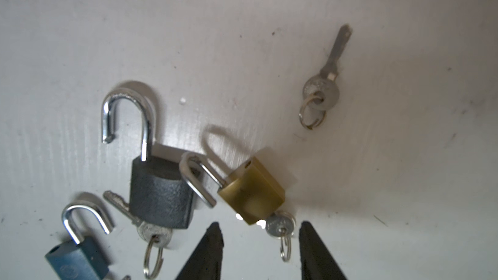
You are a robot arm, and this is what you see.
1. If a printed copy of the photo were rotated by 180 degrees once, where would the grey padlock seen at 161,195 be, right or left?
Right
2. Seen from the camera, which direction should I sweep my arm to get from the grey padlock seen at 161,195 over to the brass padlock seen at 252,189: left or right?
Right
